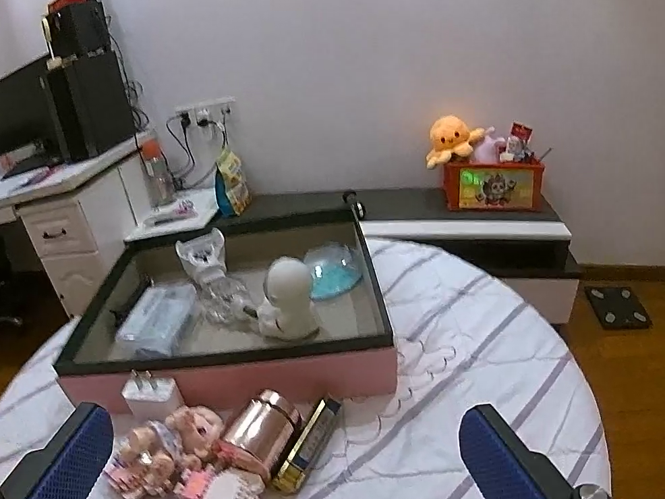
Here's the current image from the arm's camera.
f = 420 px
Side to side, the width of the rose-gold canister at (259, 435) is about 4 cm.
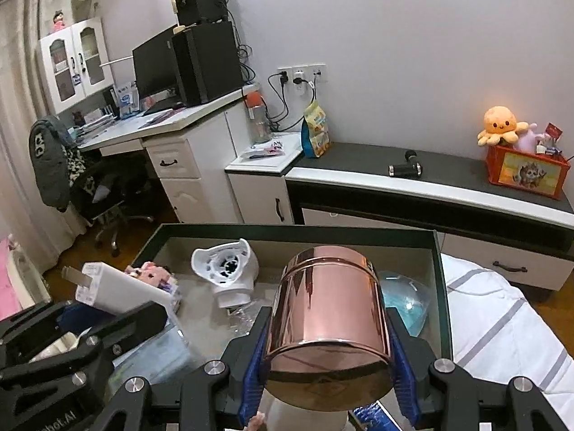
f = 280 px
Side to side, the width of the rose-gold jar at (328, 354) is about 4 cm.
